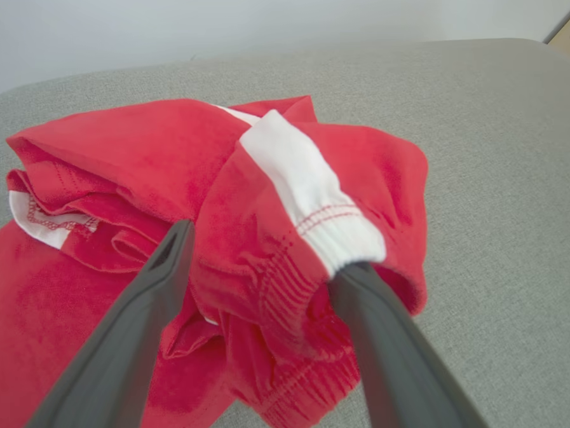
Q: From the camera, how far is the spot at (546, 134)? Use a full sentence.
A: In camera coordinates, the spot at (546, 134) has a depth of 0.400 m.
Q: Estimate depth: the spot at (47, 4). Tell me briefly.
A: The spot at (47, 4) is at a depth of 0.374 m.
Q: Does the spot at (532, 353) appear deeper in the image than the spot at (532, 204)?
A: No.
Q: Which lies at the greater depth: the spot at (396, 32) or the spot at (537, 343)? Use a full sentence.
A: Depth comparison of the spot at (396, 32) and the spot at (537, 343): the farther is the spot at (396, 32).
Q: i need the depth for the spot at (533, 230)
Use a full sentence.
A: The distance between the lens and the spot at (533, 230) is 0.307 m.
